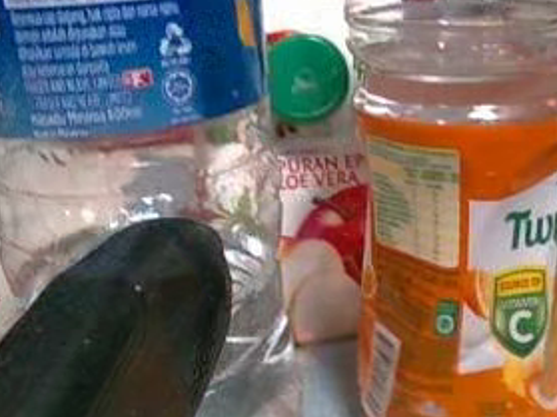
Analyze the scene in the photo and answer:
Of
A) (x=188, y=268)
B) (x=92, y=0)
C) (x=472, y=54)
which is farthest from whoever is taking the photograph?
(x=472, y=54)

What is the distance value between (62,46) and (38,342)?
0.282ft

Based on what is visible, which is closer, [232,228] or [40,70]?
[40,70]

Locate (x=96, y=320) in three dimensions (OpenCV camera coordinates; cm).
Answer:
(-1.5, 0.9, 7.3)

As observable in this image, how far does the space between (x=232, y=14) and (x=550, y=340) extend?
0.351 feet

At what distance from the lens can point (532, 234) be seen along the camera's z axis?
0.179 m

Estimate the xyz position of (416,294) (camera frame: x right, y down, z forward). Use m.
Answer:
(0.032, 0.020, 0.188)

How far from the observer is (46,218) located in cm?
16.4

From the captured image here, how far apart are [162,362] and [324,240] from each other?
17.9 centimetres

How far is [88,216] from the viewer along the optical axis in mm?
163

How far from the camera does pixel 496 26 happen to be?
16.3 centimetres

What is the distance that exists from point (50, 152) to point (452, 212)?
0.082 metres

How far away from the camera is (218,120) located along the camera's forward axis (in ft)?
0.530

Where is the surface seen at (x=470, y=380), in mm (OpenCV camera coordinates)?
(45, 41, 190)

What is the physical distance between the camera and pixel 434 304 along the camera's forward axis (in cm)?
18.6

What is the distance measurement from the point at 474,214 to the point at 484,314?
2.6 centimetres

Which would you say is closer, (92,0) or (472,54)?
(92,0)

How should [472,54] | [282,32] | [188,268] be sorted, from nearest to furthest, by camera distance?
[188,268] < [472,54] < [282,32]

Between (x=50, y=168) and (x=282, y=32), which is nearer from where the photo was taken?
(x=50, y=168)

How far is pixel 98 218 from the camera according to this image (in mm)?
164

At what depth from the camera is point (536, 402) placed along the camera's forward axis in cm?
19.5

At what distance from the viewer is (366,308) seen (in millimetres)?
208

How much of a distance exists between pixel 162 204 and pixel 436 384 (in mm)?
79
